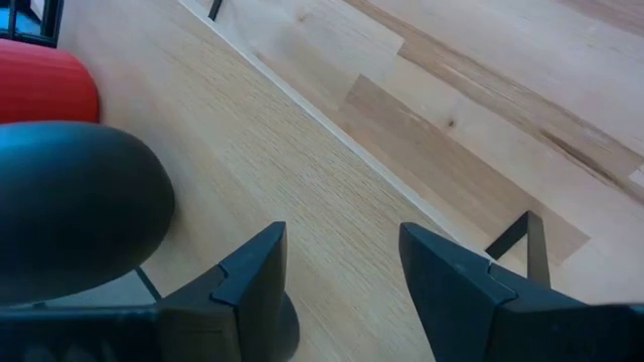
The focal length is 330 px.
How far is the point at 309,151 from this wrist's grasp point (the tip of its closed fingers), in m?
0.07

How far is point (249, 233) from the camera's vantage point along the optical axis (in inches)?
7.60

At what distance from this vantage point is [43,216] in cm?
15.5

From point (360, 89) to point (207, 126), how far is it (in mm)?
154

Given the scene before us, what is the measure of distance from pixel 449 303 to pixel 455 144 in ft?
0.69

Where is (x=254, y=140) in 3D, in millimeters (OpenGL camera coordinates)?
(-37, 22, -182)

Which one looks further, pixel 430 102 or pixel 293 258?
pixel 430 102

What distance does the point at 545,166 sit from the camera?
0.23 meters

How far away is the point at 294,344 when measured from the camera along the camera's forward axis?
180 millimetres

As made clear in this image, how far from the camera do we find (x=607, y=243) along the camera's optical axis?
0.714 feet

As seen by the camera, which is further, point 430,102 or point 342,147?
point 430,102

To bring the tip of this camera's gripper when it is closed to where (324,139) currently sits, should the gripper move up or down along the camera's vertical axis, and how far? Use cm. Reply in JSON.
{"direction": "up", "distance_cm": 3.8}

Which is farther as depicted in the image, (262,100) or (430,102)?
(430,102)

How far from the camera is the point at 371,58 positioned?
29.2 centimetres

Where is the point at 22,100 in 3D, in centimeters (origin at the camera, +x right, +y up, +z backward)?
(-20.8, 5.6, -22.6)

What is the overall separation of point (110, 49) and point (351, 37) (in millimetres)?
201

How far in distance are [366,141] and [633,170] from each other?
0.19 meters

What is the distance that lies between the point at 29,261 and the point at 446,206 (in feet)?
0.89

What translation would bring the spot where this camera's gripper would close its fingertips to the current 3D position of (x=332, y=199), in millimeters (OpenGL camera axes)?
(-4, 9, -50)

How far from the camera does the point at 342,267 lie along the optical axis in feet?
0.53

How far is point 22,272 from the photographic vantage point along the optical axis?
0.15 m

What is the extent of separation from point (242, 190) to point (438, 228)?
0.11m

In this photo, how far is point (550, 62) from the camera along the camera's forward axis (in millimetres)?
224

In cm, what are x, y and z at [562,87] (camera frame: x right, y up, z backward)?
(16.6, 6.3, -22.1)

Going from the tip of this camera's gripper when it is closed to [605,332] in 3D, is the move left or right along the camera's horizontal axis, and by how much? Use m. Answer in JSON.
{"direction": "right", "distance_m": 0.023}

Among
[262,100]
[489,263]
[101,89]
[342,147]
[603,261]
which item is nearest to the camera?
[489,263]

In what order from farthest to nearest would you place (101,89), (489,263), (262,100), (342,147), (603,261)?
(101,89)
(603,261)
(262,100)
(342,147)
(489,263)
